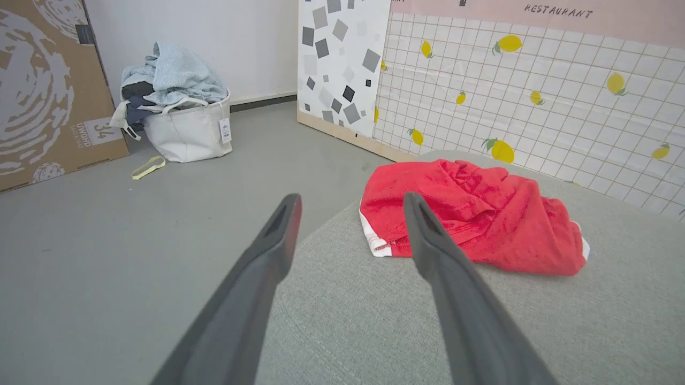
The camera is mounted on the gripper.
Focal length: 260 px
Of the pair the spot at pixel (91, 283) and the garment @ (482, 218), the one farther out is the spot at pixel (91, 283).
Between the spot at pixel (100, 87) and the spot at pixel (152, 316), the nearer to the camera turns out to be the spot at pixel (152, 316).
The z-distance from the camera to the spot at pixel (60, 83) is 94 centimetres.
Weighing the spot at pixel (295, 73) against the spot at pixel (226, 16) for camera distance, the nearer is the spot at pixel (226, 16).
